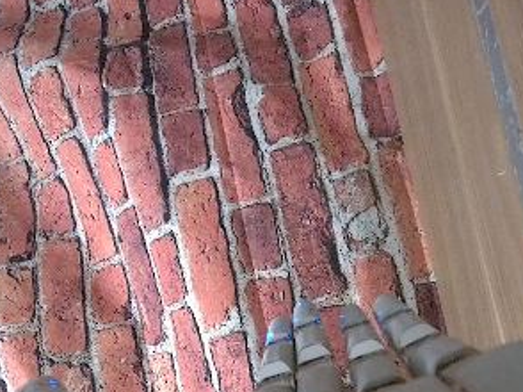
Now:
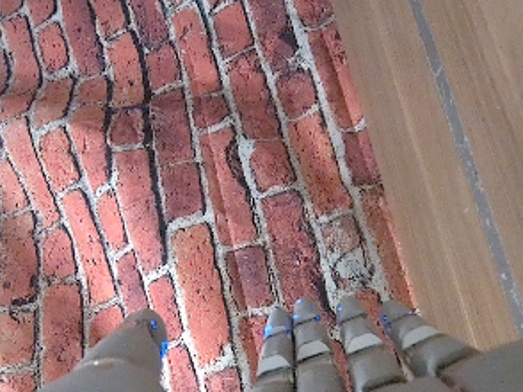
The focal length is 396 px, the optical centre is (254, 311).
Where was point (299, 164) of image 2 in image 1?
[312, 113]
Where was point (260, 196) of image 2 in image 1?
[269, 149]
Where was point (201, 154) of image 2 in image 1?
[206, 100]
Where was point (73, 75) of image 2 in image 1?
[64, 7]
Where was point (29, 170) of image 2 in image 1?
[20, 115]
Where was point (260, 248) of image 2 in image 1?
[268, 206]
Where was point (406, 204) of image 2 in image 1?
[428, 160]
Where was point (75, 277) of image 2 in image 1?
[74, 232]
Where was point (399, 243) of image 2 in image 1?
[417, 202]
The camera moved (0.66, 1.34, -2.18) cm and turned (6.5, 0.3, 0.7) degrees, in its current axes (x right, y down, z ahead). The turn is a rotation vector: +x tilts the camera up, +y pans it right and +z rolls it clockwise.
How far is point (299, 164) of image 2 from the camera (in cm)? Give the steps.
In image 1: (312, 113)
Lens distortion: small, but non-square pixels can throw off triangulation
Estimated depth ≈ 59.7 cm
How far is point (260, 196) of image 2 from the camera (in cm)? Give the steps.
In image 1: (269, 149)
Lens distortion: small, but non-square pixels can throw off triangulation
Estimated depth ≈ 57.9 cm
